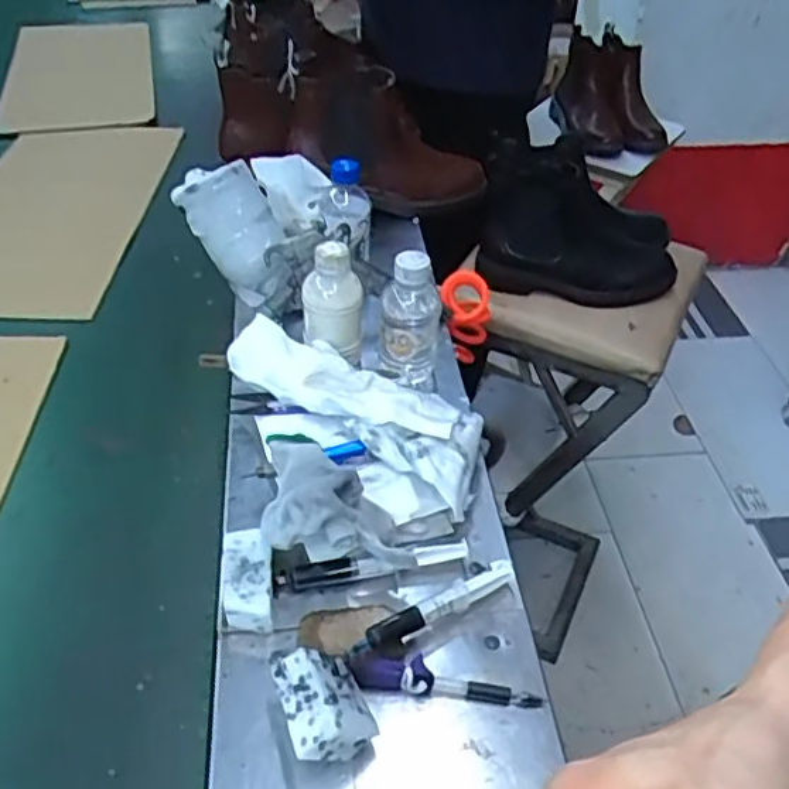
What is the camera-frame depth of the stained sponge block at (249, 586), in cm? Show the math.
Opposite edges: (248, 529), (247, 631)
Actual size across the line of sight ≈ 7.6 cm
Apparent size = sqrt((248 - 247)^2 + (631 - 529)^2) = 102 px
Focal length ≈ 790 px
Distance = focal length * actual size / apparent size = 790 * 7.6 / 102 = 58.9 cm
